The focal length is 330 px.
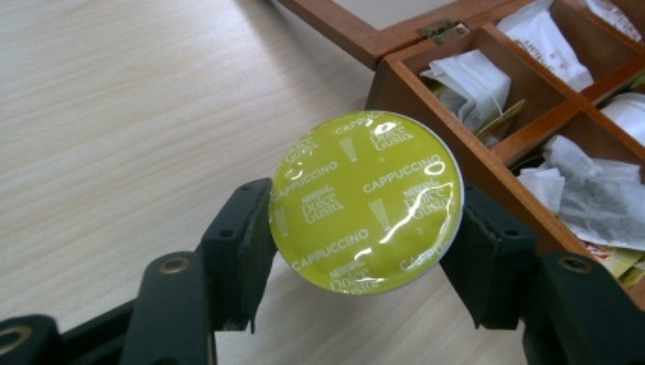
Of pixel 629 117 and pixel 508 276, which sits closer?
pixel 508 276

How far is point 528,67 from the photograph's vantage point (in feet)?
0.518

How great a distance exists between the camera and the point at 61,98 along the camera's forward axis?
7.17 inches

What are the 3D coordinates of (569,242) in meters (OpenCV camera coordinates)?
(0.086, 0.021, 0.114)

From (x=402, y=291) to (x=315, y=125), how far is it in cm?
10.1

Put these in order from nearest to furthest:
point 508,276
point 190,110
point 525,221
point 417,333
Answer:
point 508,276, point 525,221, point 417,333, point 190,110

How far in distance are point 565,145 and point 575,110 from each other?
0.016m

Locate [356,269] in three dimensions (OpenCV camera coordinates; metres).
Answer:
(0.008, 0.021, 0.079)

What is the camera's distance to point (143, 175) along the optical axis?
0.545 feet

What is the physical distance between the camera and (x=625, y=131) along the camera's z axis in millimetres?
152

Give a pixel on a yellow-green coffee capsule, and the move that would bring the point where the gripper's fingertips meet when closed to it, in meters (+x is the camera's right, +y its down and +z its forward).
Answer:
(367, 201), offset (0.002, -0.003, -0.031)

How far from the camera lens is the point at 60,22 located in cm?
20.9

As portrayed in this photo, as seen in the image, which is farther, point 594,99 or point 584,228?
point 594,99

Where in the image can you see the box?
[451, 140]

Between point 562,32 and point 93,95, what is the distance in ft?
0.899

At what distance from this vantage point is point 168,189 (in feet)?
0.538

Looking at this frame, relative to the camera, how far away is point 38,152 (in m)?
0.166

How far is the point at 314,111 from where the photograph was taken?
19.7 cm

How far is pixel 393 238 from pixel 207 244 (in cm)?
4.2
